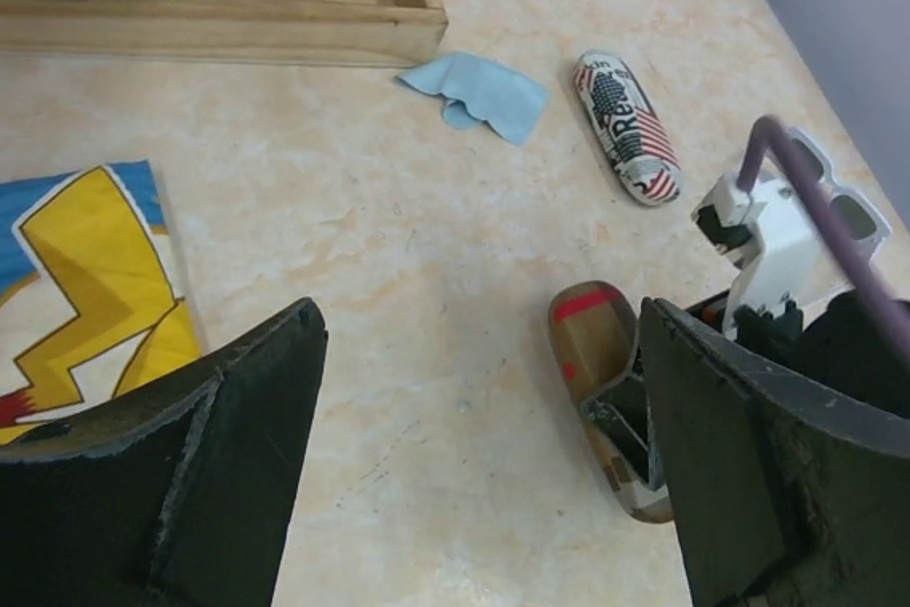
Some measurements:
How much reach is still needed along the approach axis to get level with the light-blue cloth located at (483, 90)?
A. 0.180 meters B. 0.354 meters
B

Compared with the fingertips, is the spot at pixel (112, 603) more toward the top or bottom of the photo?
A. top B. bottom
B

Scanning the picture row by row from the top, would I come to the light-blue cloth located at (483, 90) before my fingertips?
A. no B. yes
B

